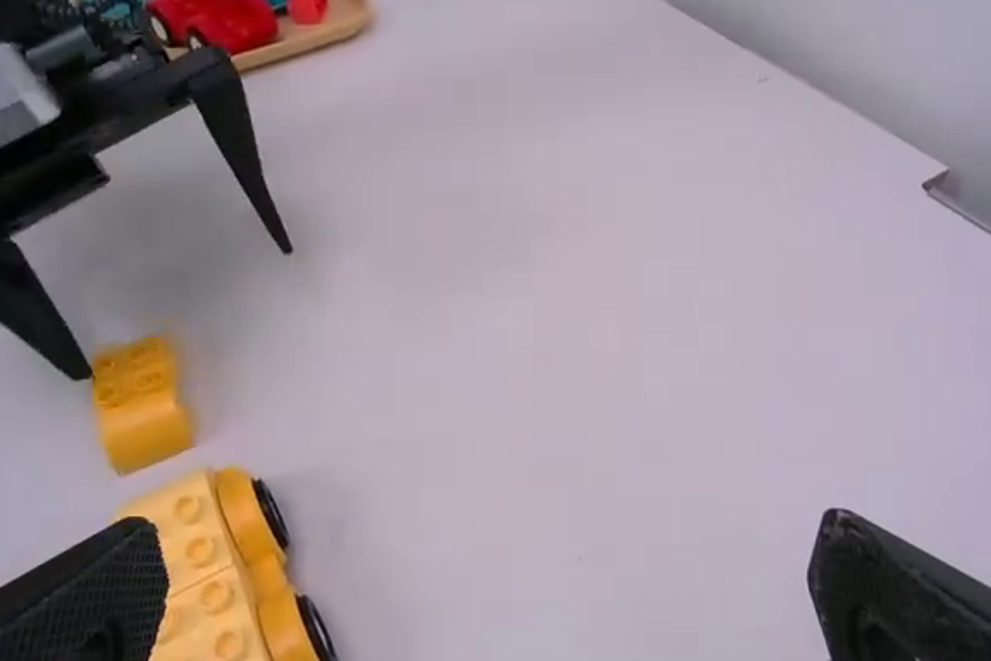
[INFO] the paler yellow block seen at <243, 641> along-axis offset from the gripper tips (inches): 2.4
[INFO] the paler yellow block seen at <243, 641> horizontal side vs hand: left
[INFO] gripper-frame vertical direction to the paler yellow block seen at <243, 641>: down
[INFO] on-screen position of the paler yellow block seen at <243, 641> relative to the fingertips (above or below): below
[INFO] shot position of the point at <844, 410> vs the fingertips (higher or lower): higher
